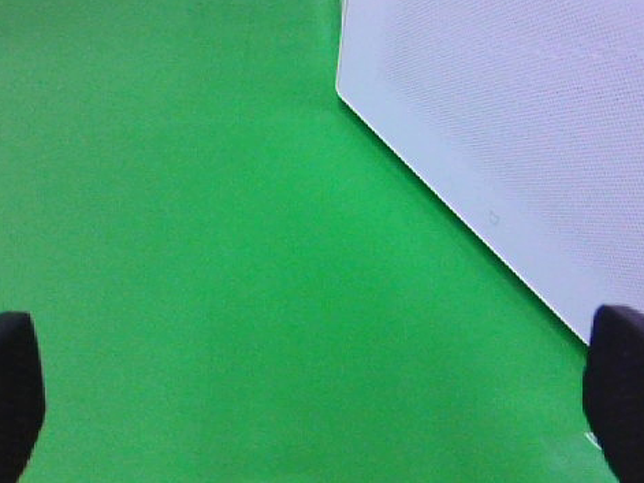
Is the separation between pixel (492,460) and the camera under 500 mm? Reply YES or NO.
YES
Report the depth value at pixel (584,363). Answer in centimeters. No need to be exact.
40 cm
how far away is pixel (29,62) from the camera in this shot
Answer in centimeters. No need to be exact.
55 cm
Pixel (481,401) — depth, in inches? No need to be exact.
15 in
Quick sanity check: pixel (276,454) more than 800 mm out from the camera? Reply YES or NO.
NO
